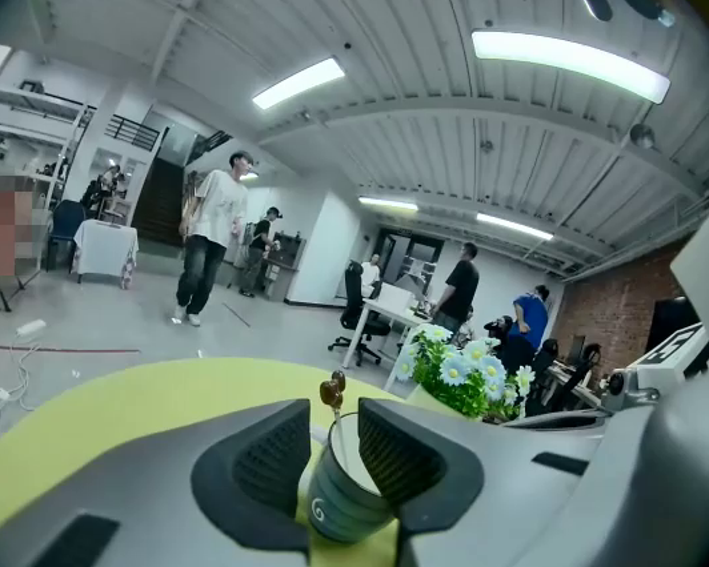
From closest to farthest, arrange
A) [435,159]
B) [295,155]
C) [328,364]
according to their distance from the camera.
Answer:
[328,364] → [435,159] → [295,155]

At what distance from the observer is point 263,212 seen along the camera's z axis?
4596 mm

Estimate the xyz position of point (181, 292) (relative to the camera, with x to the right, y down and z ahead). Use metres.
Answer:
(-1.584, 0.048, 1.492)

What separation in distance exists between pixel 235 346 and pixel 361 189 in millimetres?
4160

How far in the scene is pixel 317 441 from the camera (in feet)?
0.670

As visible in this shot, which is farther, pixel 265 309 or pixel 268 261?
pixel 268 261

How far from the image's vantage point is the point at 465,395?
213 millimetres

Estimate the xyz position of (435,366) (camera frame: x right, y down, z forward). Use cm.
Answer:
(11.2, 11.2, 25.5)

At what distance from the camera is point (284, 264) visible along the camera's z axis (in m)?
3.909

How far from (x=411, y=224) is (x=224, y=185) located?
4.344 metres

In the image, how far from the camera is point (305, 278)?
13.225 ft

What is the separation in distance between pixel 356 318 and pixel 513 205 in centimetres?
330.4

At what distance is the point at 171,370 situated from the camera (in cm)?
20.0

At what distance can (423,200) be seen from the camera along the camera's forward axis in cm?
385.1

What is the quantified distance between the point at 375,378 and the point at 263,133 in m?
4.404

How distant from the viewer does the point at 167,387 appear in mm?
170

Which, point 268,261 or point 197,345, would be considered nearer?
point 197,345

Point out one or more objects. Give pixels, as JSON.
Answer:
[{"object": "cup", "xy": [340, 495]}, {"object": "spoon", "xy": [333, 393]}]
